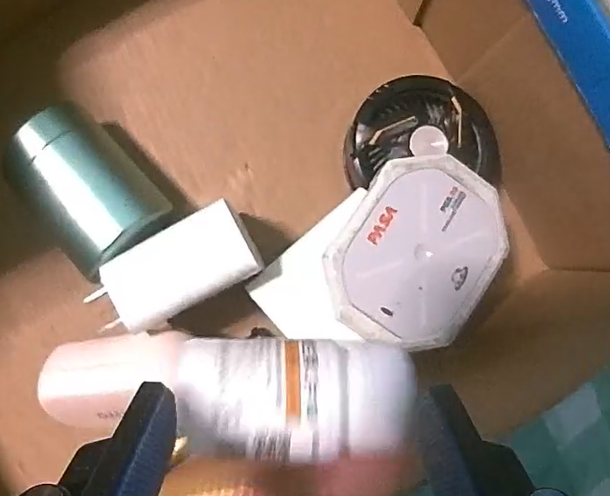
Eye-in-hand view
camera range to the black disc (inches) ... 7.5
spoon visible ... N.
